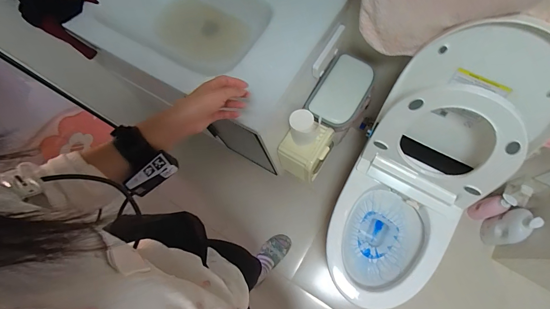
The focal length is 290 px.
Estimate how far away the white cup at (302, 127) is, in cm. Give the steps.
Edge pixels: (302, 108), (302, 145)
Actual size ≈ 10.7 cm
Apparent size = 145 - 108 = 37 px
Depth = focal length * actual size / apparent size = 290 * 10.7 / 37 = 83.9 cm
